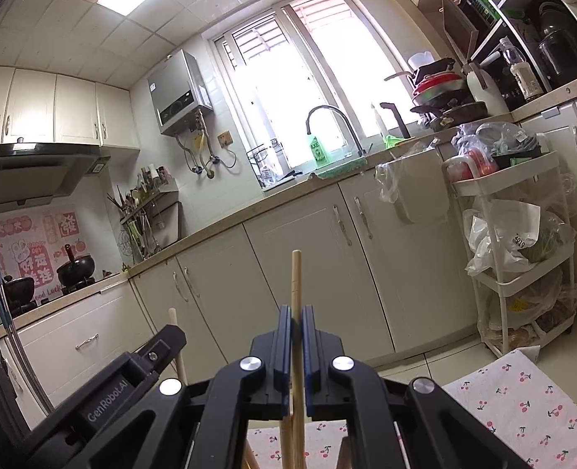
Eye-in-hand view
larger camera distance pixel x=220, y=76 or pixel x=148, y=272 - Pixel x=220, y=76
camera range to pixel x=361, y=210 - 0.809 metres
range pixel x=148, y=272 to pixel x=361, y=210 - 1.014 metres
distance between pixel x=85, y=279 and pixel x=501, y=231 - 1.780 metres
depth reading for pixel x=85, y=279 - 1.071 metres
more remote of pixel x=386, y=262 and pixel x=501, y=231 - Pixel x=386, y=262
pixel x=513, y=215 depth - 0.473 metres
